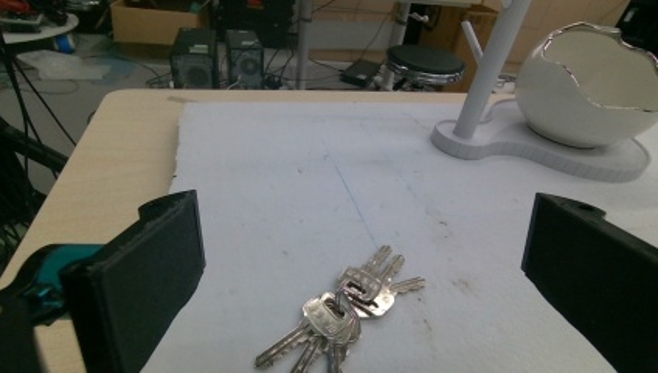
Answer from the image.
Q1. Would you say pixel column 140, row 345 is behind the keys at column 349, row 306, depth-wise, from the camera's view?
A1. no

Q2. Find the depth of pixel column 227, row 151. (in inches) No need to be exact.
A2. About 12 inches from the camera.

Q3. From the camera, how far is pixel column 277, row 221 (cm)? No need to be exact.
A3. It's roughly 24 centimeters from the lens.

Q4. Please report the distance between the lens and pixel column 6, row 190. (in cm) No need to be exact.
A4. It's about 92 centimeters away.

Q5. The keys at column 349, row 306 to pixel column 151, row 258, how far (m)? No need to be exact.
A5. Roughly 0.13 meters in a straight line.

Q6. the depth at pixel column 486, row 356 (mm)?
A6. Roughly 176 millimeters.

